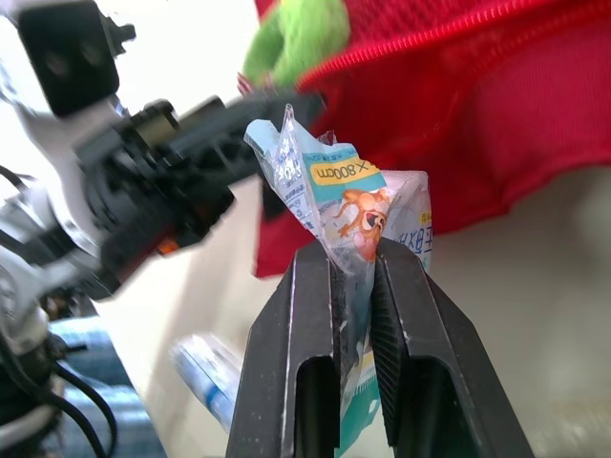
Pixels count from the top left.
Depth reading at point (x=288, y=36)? 15.5 cm
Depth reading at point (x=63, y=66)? 13.5 cm
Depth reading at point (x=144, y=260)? 14.3 cm
